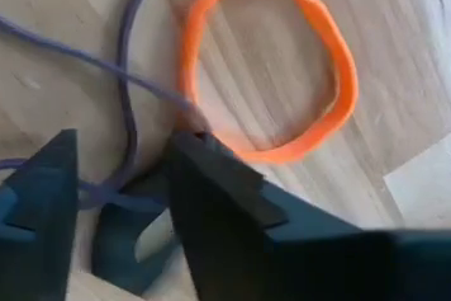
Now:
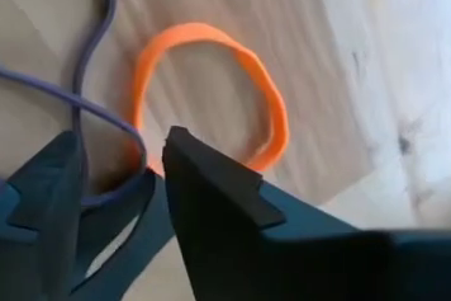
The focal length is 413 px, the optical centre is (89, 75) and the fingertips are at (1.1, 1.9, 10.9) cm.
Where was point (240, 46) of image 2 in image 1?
out of view
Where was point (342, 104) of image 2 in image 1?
[422, 54]
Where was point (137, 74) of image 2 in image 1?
[187, 30]
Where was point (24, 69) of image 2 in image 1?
[63, 35]
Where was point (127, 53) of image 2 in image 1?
[176, 7]
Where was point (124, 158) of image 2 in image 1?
[176, 130]
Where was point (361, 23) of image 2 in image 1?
out of view
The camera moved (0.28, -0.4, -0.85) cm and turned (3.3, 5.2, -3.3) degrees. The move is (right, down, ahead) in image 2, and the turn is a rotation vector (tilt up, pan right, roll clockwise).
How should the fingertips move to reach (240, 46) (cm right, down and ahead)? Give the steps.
Match in image 1: out of view, so can't triangulate
Depth ≈ 12.5 cm
Right of the camera = (x - centre x) · depth / focal length = (240 - 89) · 12.5 / 413 = 4.6 cm
Down from the camera = (y - centre y) · depth / focal length = (46 - 75) · 12.5 / 413 = -0.9 cm
Offset = (right, down, depth) - fingertips = (4.6, -0.9, 12.5) - (1.1, 1.9, 10.9) = (3.5, -2.8, 1.6) cm
Would the fingertips close on that exact spot? no
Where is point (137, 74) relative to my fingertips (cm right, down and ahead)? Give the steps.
Match in image 1: (187, 30)
Lens distortion: small
Corrected for the turn = (187, 30) rotated by (-3.3, -5.2, 3.3) degrees = (150, 59)
Shift in y = 59 - 74 = -15 px
Pixels from centre = 59 - 75 = -16 px
Depth = (focal length · move down - pixels from centre · move ahead) / shift = (413 · (-0.4) - (-16) · (-0.85)) / (-15) = (-165.2 - 13.6) / (-15) = -178.8 / (-15) = 11.9 cm
Right of the camera = (x - centre x) · depth / focal length = (137 - 89) · 11.9 / 413 = 1.4 cm
Down from the camera = (y - centre y) · depth / focal length = (74 - 75) · 11.9 / 413 = 0.0 cm
Offset = (right, down, depth) - fingertips = (1.4, 0.0, 11.9) - (1.1, 1.9, 10.9) = (0.3, -1.9, 1.0) cm
Would the fingertips close on that exact spot? no
